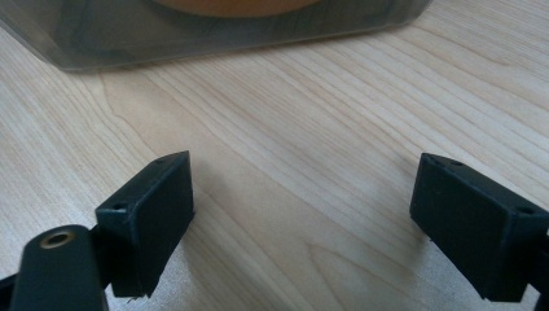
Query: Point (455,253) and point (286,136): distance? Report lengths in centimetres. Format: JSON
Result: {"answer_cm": 6.9}
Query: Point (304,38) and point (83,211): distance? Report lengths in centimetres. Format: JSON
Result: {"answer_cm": 12.0}
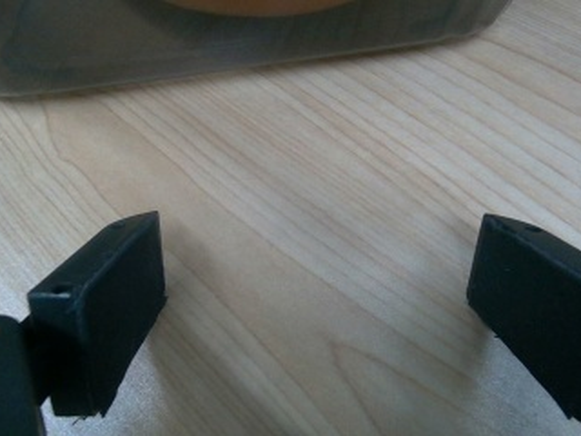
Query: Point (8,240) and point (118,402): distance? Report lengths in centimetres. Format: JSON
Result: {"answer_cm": 5.6}
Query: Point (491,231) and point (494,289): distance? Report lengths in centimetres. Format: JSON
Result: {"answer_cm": 1.2}
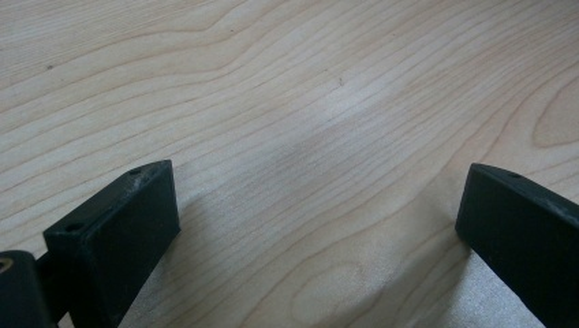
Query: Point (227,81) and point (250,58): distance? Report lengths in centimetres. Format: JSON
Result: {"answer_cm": 1.6}
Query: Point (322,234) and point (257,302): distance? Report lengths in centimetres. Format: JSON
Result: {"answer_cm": 2.9}
